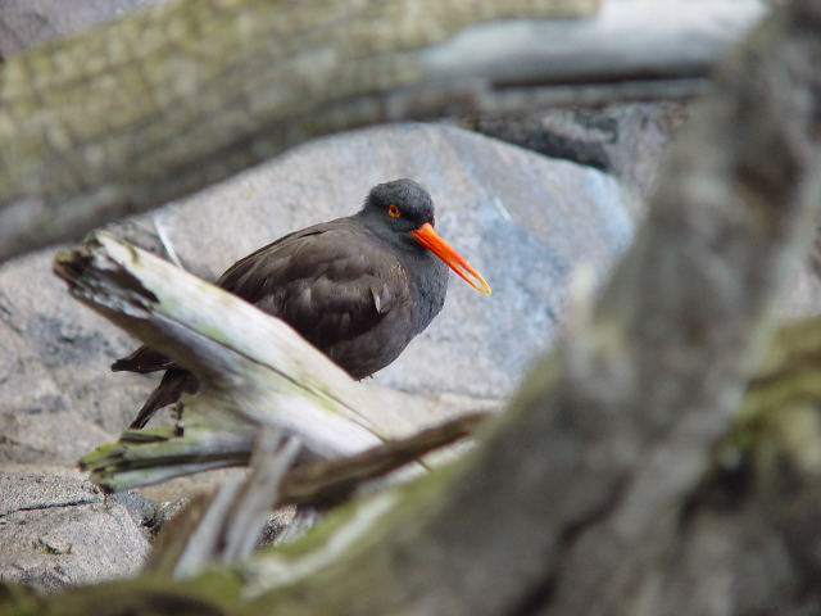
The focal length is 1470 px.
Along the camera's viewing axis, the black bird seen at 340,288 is 1.2 metres out.
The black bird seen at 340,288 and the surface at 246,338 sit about 0.4 metres from each other.
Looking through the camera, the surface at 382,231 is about 1.3 metres away.
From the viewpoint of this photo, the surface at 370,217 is 1.3 metres away.
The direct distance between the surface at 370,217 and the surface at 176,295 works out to 0.5 metres.
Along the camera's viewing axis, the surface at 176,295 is 0.8 metres out.
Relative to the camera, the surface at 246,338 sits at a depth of 0.9 metres.
